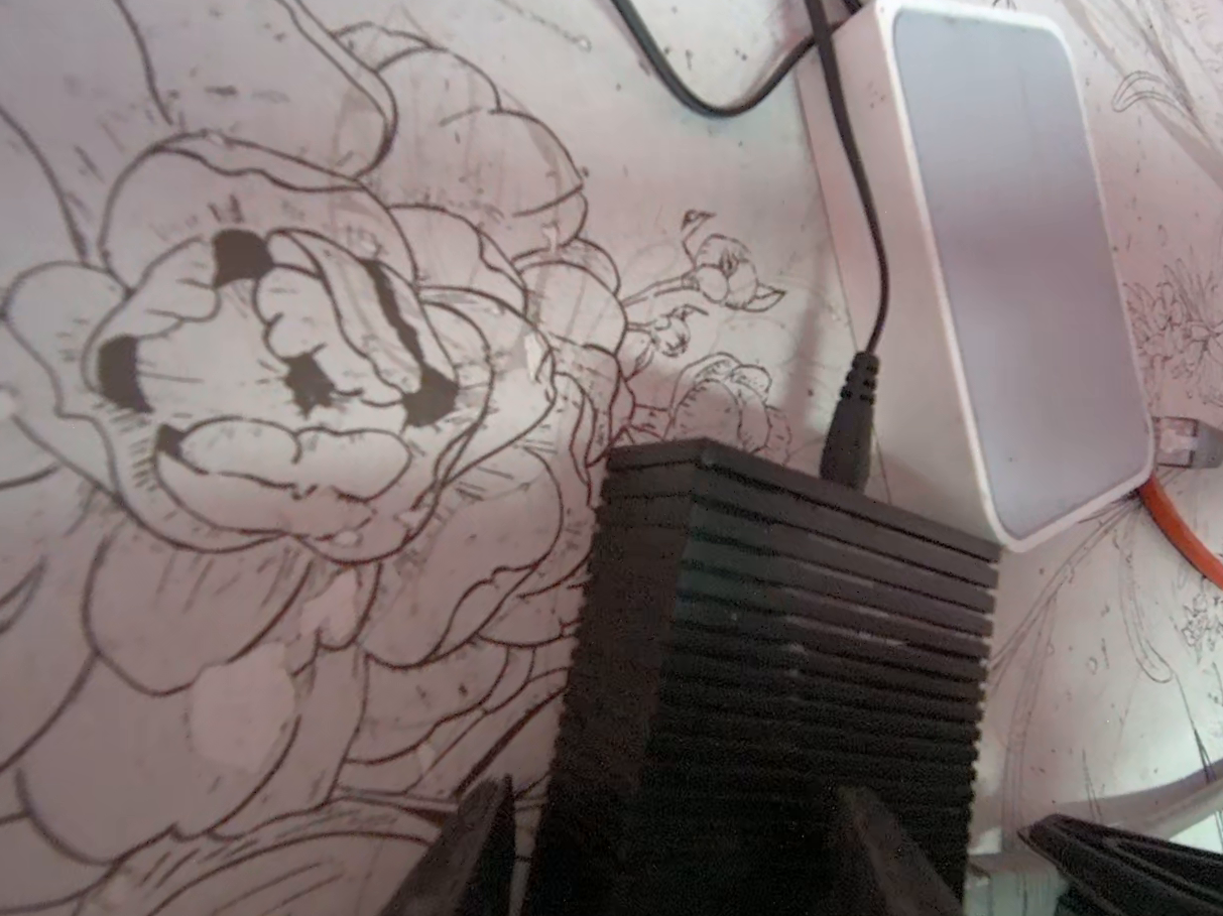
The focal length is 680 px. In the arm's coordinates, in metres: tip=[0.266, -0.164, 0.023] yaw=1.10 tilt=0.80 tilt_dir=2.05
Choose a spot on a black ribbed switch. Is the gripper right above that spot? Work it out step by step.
Black ribbed switch: at (786, 647)
Where the gripper would land: (663, 833)
Error right in the picture ≈ 0.011 m
Error up in the picture ≈ 0.024 m
Picture right, in the arm's axes = (cos(yaw), sin(yaw)) = (cos(1.10), sin(1.10)) = (0.454, 0.891)
Picture up, in the arm's axes = (-sin(yaw), cos(yaw)) = (-0.891, 0.454)
Move = error right × picture right + error up × picture up = 0.011 × (0.454, 0.891) + 0.024 × (-0.891, 0.454) = (-0.016, 0.021) m
New position = tip + move = (0.266, -0.164) + (-0.016, 0.021) = (0.250, -0.143) m
Distance to move = √((-0.016)² + 0.021²) = 0.026 m
Lined up (within 0.02 m)? 0.026 ≥ 0.02, so no
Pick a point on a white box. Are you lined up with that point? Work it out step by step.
White box: at (996, 269)
Where the gripper would land: (663, 833)
Error right in the picture ≈ 0.072 m
Error up in the picture ≈ 0.088 m
Picture right, in the arm's axes = (cos(yaw), sin(yaw)) = (cos(1.10), sin(1.10)) = (0.454, 0.891)
Picture up, in the arm's axes = (-sin(yaw), cos(yaw)) = (-0.891, 0.454)
Move = error right × picture right + error up × picture up = 0.072 × (0.454, 0.891) + 0.088 × (-0.891, 0.454) = (-0.046, 0.104) m
New position = tip + move = (0.266, -0.164) + (-0.046, 0.104) = (0.220, -0.060) m
Distance to move = √((-0.046)² + 0.104²) = 0.114 m
Lined up (within 0.02 m)? 0.114 ≥ 0.02, so no
